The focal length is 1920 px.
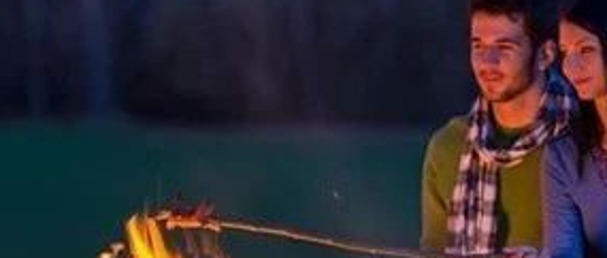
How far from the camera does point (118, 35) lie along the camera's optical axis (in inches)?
2001

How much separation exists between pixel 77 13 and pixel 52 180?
62.9 feet

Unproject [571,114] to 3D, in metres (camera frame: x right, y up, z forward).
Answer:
(0.73, 0.04, 5.23)

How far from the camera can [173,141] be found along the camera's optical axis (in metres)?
38.4

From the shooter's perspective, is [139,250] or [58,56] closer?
[139,250]

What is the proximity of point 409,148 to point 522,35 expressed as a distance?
113 ft

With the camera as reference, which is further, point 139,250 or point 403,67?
point 403,67

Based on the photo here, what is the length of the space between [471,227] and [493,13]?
1.95 feet

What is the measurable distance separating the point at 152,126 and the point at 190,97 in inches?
49.3

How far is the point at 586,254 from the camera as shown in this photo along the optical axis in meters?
5.22

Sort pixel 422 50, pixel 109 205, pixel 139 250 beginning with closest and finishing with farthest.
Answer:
pixel 139 250, pixel 109 205, pixel 422 50

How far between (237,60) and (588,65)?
41705mm

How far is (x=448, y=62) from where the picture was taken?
147 ft

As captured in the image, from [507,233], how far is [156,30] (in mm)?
43778

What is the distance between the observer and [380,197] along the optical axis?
85.2 feet

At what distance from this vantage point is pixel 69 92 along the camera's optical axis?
171 feet

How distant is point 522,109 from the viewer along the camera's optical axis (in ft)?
17.5

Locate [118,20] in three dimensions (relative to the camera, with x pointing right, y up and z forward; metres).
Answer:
(-4.98, 2.92, 51.50)

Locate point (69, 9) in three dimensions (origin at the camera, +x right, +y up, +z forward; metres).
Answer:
(-6.43, 3.28, 52.50)

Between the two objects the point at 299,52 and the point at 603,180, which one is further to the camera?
the point at 299,52

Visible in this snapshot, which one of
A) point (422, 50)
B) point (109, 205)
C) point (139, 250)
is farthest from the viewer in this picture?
point (422, 50)

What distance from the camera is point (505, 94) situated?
17.3 ft

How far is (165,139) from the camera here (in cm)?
3714
